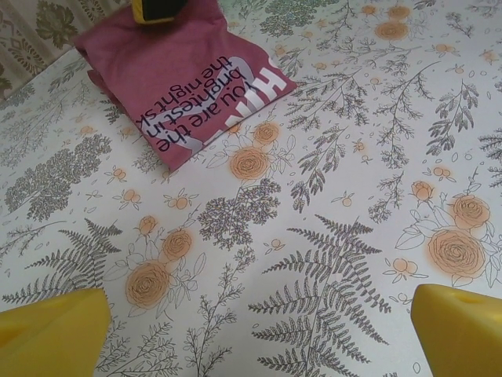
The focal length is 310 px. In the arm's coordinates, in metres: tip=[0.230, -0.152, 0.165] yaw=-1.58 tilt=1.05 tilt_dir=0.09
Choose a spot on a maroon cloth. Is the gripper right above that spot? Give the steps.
Maroon cloth: pixel (187, 78)
Going straight down, the gripper lands at: (296, 352)
Gap right in the picture ~ -0.099 m
Gap up in the picture ~ 0.279 m
Picture right, in the arm's axes = (cos(yaw), sin(yaw)) = (cos(-1.58), sin(-1.58)) = (-0.009, -1.000)
Picture up, in the arm's axes = (-sin(yaw), cos(yaw)) = (1.000, -0.009)
Move = gap right * picture right + gap up * picture up = -0.099 * (-0.009, -1.000) + 0.279 * (1.000, -0.009) = (0.280, 0.096) m
Goal = tip + move = (0.230, -0.152) + (0.280, 0.096) = (0.510, -0.056) m
Length of the move = sqrt(0.280**2 + 0.096**2) = 0.296 m
Lined up (within 0.02 m)? 0.296 >= 0.02, so no
